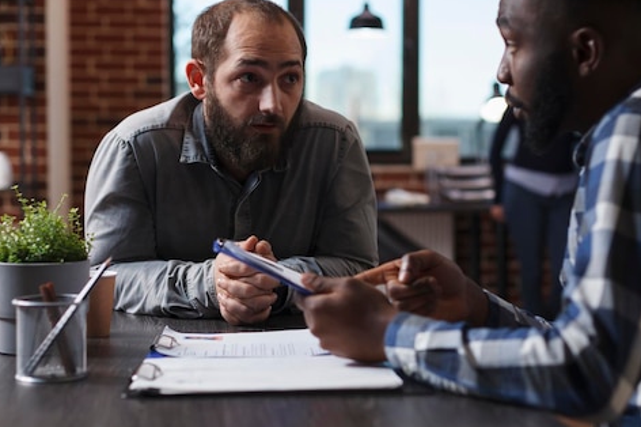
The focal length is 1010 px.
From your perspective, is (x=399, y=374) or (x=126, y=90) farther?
(x=126, y=90)

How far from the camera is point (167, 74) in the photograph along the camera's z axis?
223 inches

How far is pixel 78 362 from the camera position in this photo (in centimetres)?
121

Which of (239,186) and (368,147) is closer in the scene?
(239,186)

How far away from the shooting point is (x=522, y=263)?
470 cm

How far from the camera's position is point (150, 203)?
2056mm

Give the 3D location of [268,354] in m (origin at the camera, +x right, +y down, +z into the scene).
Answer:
(-0.07, 0.19, 1.34)

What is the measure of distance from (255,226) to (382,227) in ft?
9.88

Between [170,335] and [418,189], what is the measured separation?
14.1ft

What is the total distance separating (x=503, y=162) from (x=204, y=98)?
113 inches

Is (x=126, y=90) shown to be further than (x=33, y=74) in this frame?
Yes

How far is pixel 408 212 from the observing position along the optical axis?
17.5 feet

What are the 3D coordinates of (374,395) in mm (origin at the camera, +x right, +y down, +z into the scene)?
(60, 201, 1118)

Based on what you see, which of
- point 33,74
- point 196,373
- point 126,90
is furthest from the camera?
point 126,90

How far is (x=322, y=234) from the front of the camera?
212 centimetres

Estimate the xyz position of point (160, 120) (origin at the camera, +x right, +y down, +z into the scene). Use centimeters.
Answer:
(-33, -19, 212)

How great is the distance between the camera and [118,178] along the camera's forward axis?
6.62ft

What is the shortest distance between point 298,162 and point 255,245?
0.51 metres

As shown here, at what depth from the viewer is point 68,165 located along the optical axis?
552cm

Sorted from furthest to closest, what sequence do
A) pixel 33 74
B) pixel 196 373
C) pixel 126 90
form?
1. pixel 126 90
2. pixel 33 74
3. pixel 196 373

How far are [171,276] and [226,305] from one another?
0.64 feet

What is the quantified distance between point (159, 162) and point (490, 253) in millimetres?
3871

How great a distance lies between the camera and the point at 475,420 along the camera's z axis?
3.32 feet
